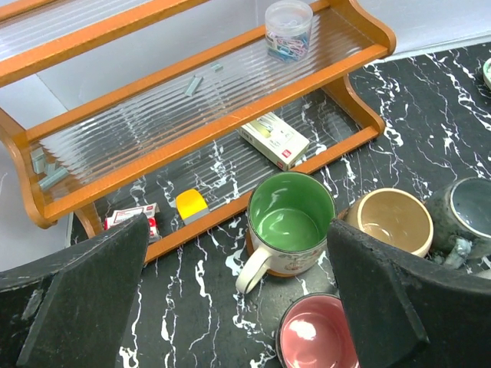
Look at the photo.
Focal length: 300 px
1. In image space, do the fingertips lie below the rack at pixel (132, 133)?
yes
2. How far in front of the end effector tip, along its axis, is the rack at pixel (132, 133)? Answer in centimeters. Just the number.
20.8
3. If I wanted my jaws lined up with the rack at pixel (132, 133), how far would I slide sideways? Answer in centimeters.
13.4 to the left
